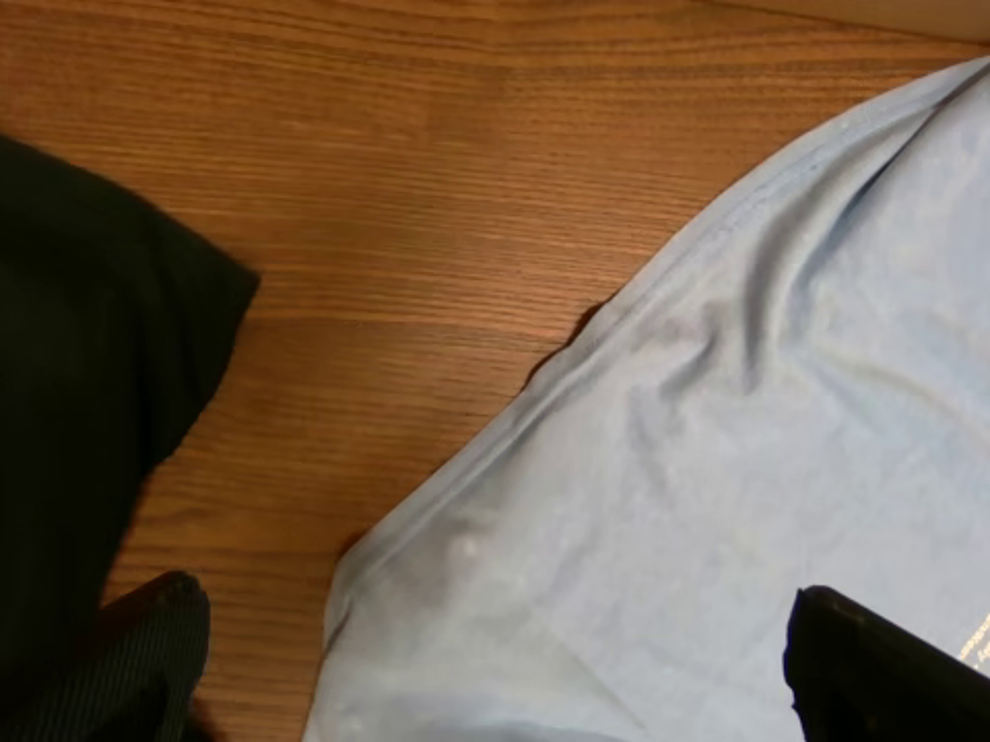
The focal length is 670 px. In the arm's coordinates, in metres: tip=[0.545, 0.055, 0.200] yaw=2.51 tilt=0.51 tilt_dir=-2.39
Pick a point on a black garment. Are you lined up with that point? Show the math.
Black garment: pixel (42, 308)
Spot straight below the gripper: (452, 470)
Gap right in the picture ≈ -0.170 m
Gap up in the picture ≈ 0.068 m
Picture right, in the arm's axes = (cos(yaw), sin(yaw)) = (cos(2.51), sin(2.51)) = (-0.807, 0.590)
Picture up, in the arm's axes = (-sin(yaw), cos(yaw)) = (-0.590, -0.807)
Move = gap right * picture right + gap up * picture up = -0.170 * (-0.807, 0.590) + 0.068 * (-0.590, -0.807) = (0.097, -0.155) m
Goal = tip + move = (0.545, 0.055) + (0.097, -0.155) = (0.642, -0.100) m
Length of the move = sqrt(0.097^2 + (-0.155)^2) = 0.183 m
Lined up (within 0.02 m)? 0.183 >= 0.02, so no
